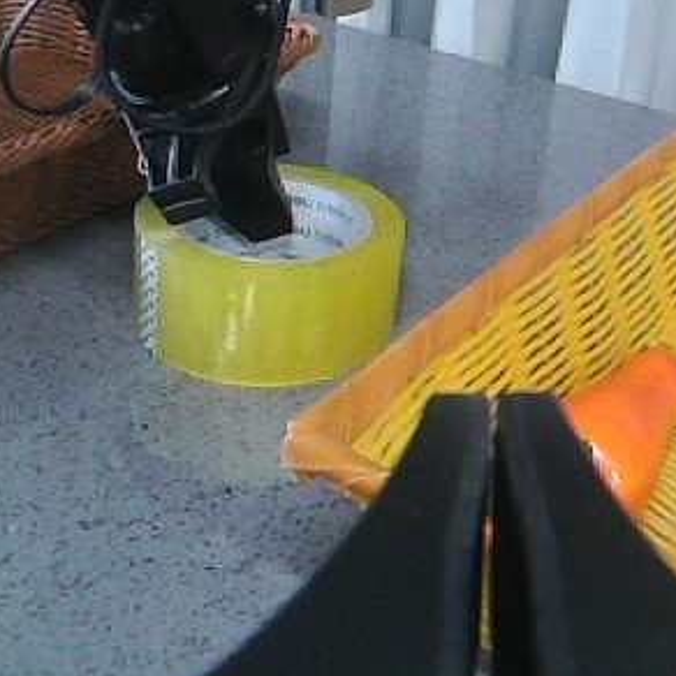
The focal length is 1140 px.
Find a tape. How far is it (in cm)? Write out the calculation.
Location: (267, 297)
Edge pixels: (135, 275), (401, 275)
Span in pixels = 401 - 135 = 266 px
Real span ≈ 10.6 cm
Distance from the camera = focal length · real span / span in pixels = 1140 · 10.6 / 266 = 45.4 cm
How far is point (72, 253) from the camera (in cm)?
51.6
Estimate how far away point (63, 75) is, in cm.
68.6
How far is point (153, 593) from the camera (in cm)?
34.6
